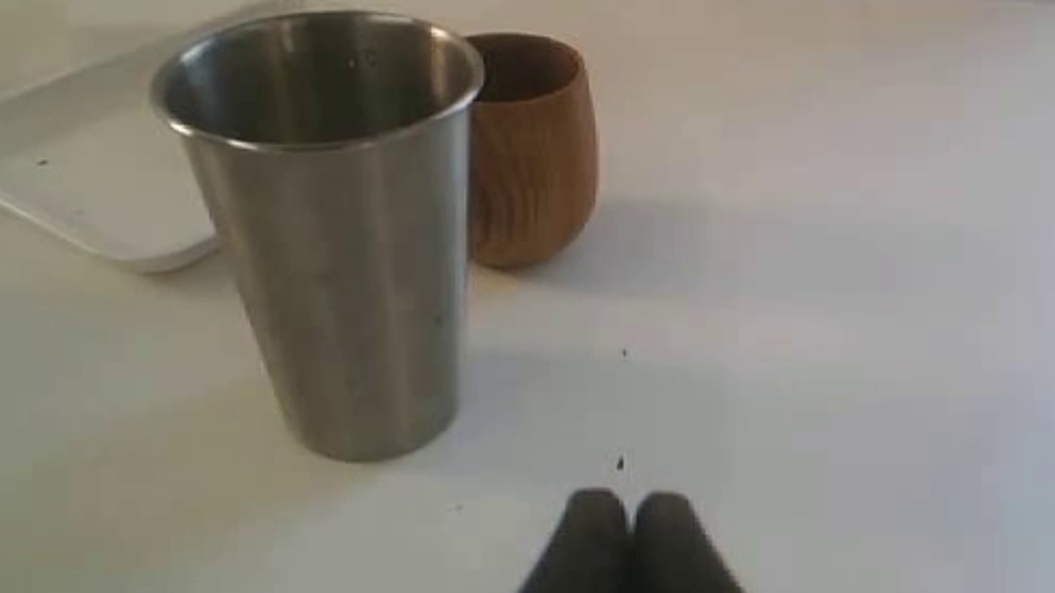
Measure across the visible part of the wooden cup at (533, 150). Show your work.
Real size ~ 8.9 cm
Endpoints: (531, 34), (536, 263)
Apparent size = sqrt((536 - 531)**2 + (263 - 34)**2) = 229 px
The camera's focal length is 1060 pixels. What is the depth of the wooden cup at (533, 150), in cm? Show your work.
Distance = focal length * real size / apparent size = 1060 * 8.9 / 229 = 41.2 cm
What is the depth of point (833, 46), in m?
0.638
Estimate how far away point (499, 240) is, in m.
0.415
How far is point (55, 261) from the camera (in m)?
0.436
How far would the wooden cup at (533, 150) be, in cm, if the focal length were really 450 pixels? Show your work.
Distance = focal length * real size / apparent size = 450 * 8.9 / 229 = 17.5 cm
